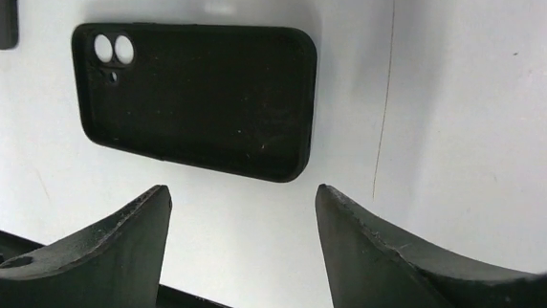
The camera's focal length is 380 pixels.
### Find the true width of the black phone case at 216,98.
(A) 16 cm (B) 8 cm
B

